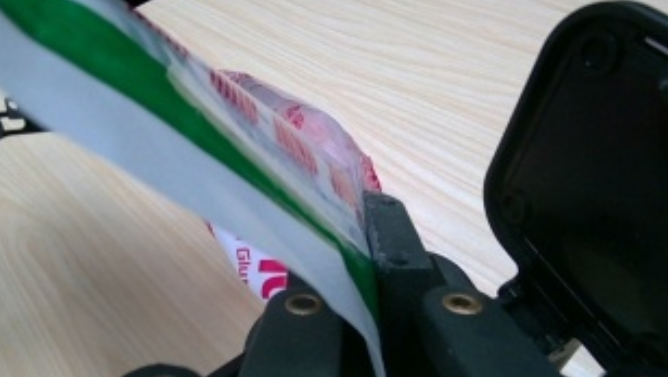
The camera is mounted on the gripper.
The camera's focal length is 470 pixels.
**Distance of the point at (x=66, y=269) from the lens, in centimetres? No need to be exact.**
26 cm

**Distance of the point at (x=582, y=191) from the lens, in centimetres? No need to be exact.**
12 cm

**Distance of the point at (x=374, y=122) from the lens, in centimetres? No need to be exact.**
32 cm

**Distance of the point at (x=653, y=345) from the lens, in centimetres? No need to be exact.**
11 cm

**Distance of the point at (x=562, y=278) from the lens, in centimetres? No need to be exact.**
13 cm

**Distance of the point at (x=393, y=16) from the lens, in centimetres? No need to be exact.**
41 cm

